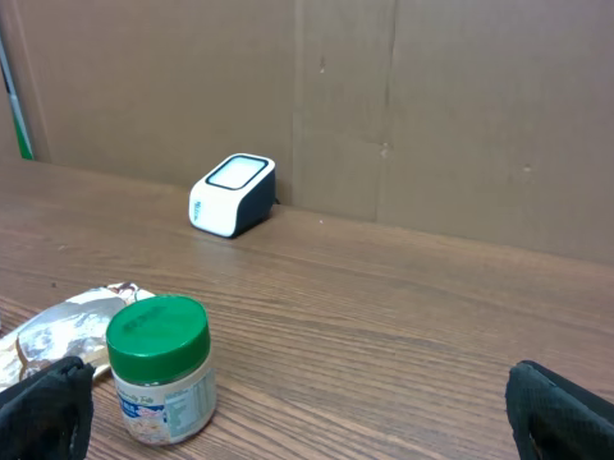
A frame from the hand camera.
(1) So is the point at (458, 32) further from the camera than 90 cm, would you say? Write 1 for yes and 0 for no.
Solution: 0
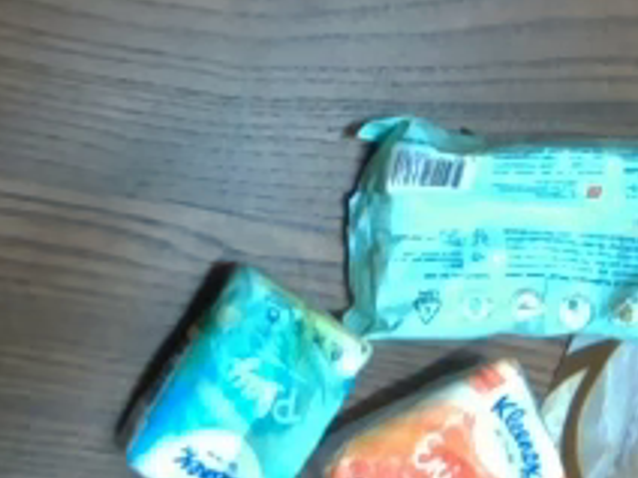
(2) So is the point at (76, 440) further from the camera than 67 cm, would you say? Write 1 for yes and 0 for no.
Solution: 0
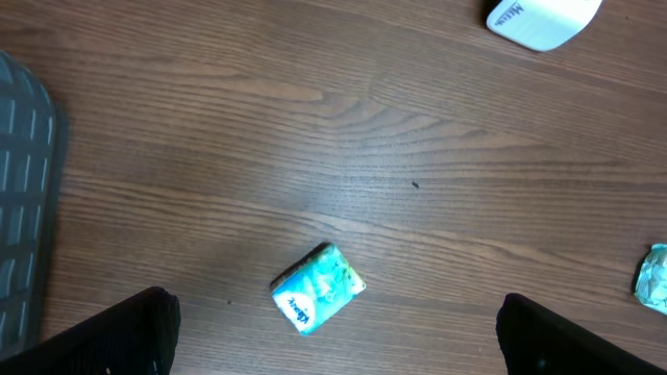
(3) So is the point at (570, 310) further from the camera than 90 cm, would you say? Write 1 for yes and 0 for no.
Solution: 0
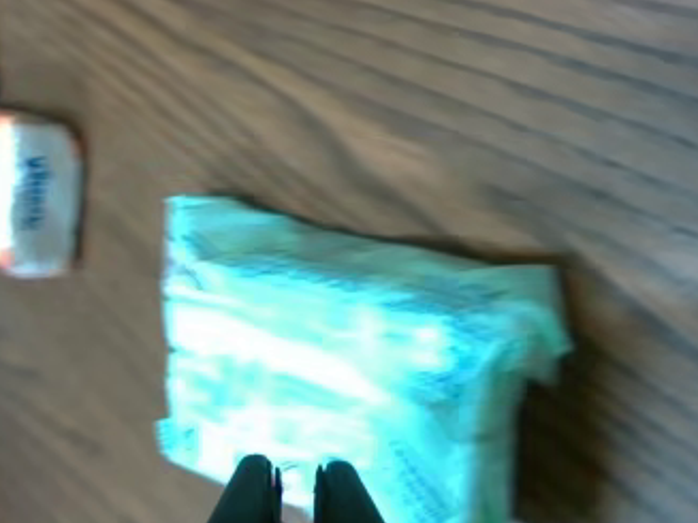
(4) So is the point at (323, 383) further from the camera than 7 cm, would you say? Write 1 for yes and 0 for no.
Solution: 1
